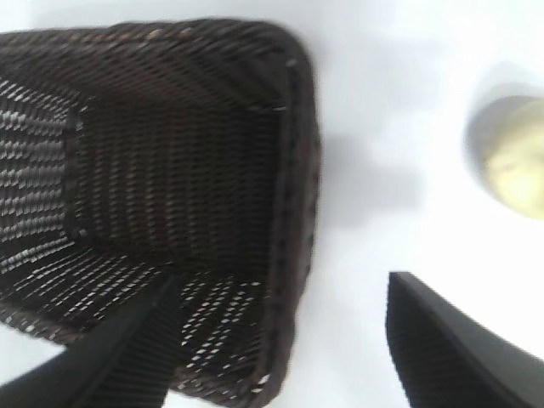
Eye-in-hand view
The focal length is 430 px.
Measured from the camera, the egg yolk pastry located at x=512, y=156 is 23.2 centimeters away.
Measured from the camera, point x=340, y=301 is 30.4 centimeters away.
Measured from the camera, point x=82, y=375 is 7.2 centimeters away.
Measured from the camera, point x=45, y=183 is 37.1 centimeters away.
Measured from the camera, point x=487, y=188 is 27.2 centimeters away.
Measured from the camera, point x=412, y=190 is 28.8 centimeters away.
